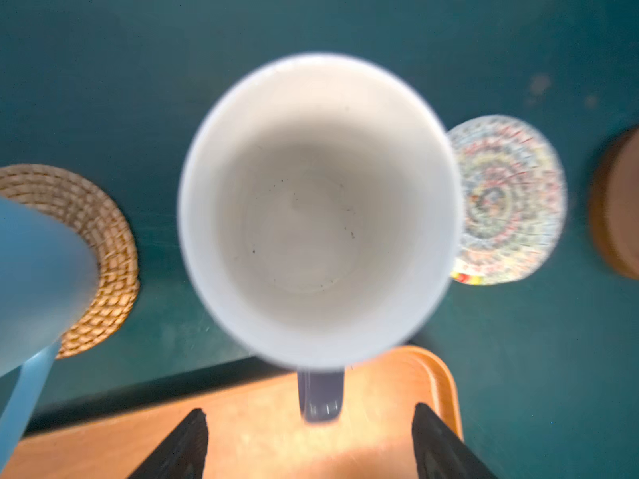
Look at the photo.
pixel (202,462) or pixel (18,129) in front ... Pixel (202,462).
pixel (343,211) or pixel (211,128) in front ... Pixel (211,128).
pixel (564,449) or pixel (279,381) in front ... Pixel (279,381).
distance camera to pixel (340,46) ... 17.5 cm.
